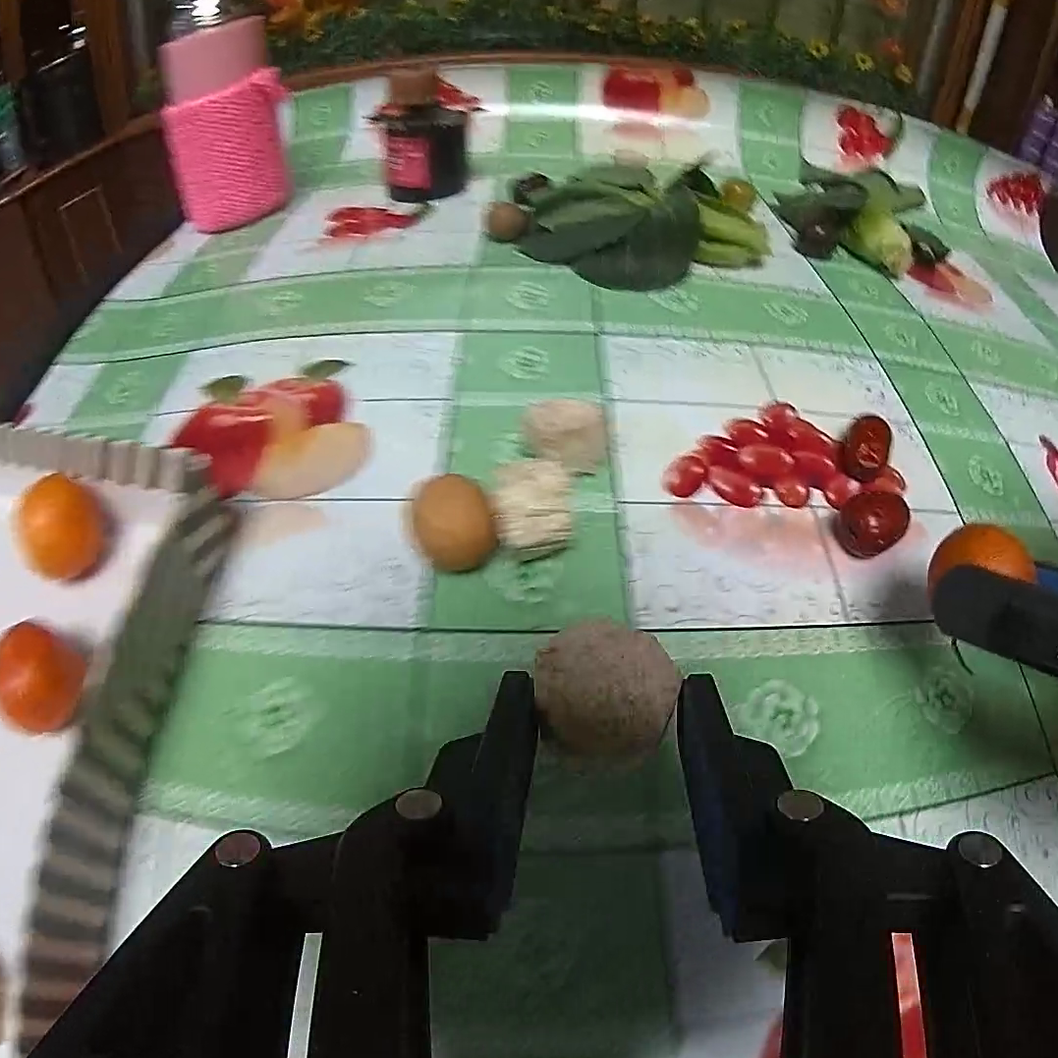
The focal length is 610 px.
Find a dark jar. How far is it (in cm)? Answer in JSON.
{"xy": [423, 158], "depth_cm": 30.7}
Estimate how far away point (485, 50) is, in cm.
85.4
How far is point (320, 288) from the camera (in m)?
0.261
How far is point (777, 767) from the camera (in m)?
0.089
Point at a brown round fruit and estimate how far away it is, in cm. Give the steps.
Location: (451, 513)
Edges: (443, 476), (460, 570)
Apparent size = √((460 - 443)² + (570 - 476)²) = 96 px
Physical size ≈ 2.7 cm
Distance = focal length × physical size / apparent size = 610 × 2.7 / 96 = 17.2 cm
